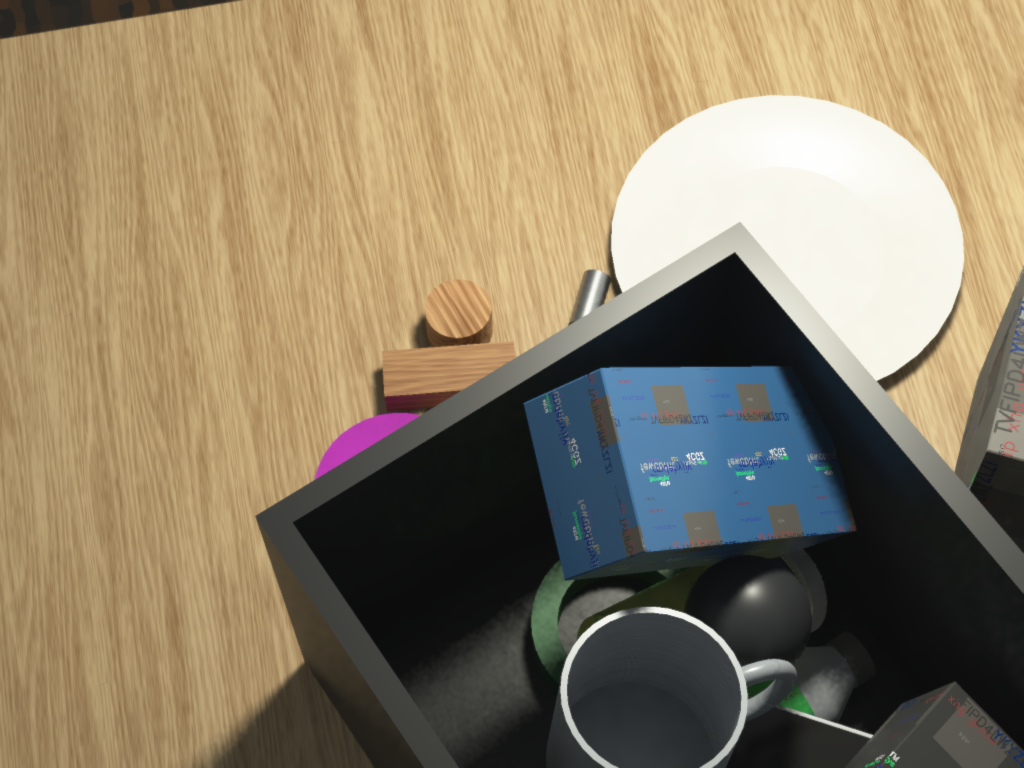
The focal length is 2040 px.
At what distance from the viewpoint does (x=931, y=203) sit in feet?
4.347

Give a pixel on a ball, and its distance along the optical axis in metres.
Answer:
[753,608], 1.035 metres

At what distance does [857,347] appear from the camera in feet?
4.208

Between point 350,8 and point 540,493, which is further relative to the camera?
point 350,8

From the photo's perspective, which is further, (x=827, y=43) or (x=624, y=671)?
(x=827, y=43)

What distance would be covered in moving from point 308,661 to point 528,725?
13.3cm

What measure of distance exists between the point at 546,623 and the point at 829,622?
0.557ft

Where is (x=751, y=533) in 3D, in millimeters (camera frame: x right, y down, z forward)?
(120, 75, 1025)

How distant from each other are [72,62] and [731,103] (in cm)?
45.4

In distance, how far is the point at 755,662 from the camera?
39.16 inches

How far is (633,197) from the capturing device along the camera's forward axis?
1331 millimetres

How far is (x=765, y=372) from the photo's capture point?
1.074 metres

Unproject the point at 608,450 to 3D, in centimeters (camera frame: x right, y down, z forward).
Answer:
(4.7, 3.2, 98.4)

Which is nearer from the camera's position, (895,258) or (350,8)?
(895,258)

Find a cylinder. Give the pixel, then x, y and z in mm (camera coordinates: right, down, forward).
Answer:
(458, 314), at (-34, -44, 1278)

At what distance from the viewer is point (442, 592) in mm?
1215

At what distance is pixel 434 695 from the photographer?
1194mm

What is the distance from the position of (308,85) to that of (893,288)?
1.374 feet

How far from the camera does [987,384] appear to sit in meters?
1.177
